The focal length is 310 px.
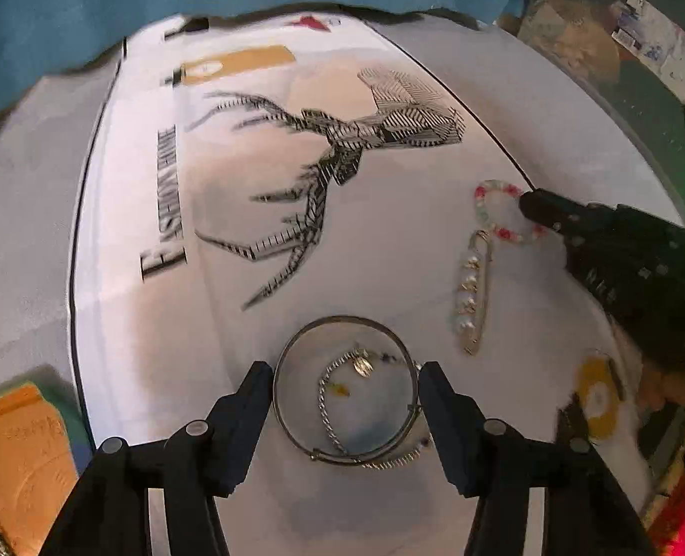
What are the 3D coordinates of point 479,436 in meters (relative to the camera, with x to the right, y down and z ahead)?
(0.037, 0.043, 0.070)

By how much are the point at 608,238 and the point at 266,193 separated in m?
0.186

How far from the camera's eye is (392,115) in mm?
211

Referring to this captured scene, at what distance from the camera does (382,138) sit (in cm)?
19.6

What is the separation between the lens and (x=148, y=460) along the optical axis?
0.061 metres

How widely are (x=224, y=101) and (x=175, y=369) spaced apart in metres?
0.200

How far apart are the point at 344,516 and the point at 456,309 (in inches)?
4.44

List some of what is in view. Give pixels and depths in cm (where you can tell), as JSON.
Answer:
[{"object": "silver bangle", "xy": [293, 348]}, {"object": "gold pearl pin", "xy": [473, 298], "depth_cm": 15.2}, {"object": "chain bracelet", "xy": [322, 399]}, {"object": "orange tray", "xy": [8, 443]}]

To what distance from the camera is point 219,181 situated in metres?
0.167

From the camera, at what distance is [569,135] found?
251 millimetres

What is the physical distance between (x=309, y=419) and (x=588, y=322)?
0.183 meters

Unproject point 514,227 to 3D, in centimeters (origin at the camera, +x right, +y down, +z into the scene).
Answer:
(11.2, -3.4, 17.8)

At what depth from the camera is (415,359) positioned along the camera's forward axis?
0.136 metres

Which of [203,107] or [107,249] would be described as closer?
[107,249]

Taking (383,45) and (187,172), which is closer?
(187,172)

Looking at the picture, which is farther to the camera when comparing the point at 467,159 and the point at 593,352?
the point at 467,159

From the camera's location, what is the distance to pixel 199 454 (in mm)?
63

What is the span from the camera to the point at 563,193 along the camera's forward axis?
203 millimetres
